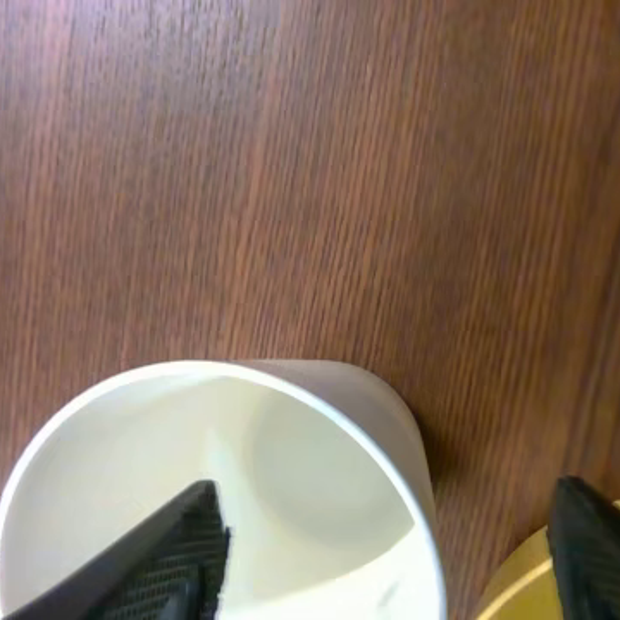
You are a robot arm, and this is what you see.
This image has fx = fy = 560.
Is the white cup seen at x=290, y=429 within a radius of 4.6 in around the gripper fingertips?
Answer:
Yep
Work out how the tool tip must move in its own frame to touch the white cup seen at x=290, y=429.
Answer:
Left: 1.2 in / down: 1.5 in / forward: 2.7 in
